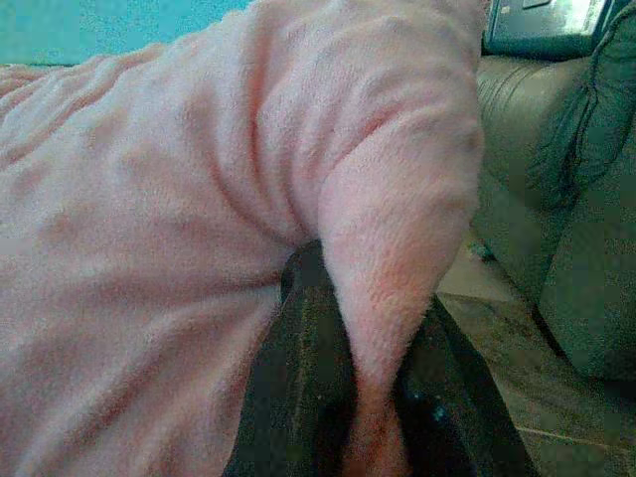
Input: What's the distance to the surface at x=141, y=112 from the camera position?
Output: 0.108 metres
Input: Estimate the distance between the camera and the surface at x=405, y=414.
Output: 0.061 metres
Input: Tell me how far into the scene the surface at x=155, y=358 sits, measured from the camera.
Output: 0.082 metres
